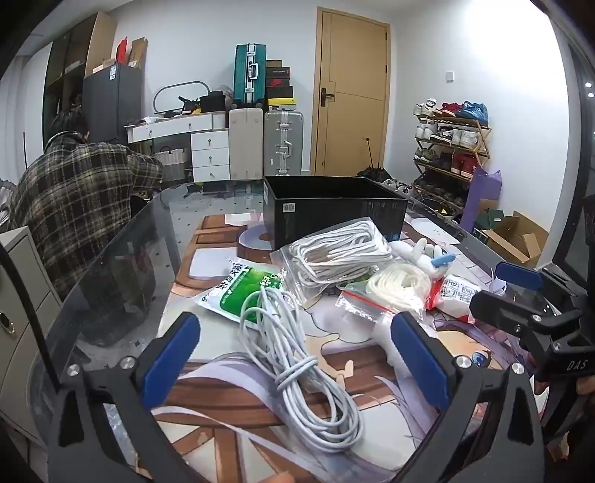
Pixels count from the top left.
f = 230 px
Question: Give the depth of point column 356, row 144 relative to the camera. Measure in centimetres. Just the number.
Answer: 242.9

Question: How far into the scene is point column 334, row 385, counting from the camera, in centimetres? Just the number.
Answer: 12.3

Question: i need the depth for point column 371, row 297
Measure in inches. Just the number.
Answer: 6.9

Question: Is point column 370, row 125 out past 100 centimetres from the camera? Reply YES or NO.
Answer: YES

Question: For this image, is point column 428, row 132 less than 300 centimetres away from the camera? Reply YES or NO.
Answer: YES

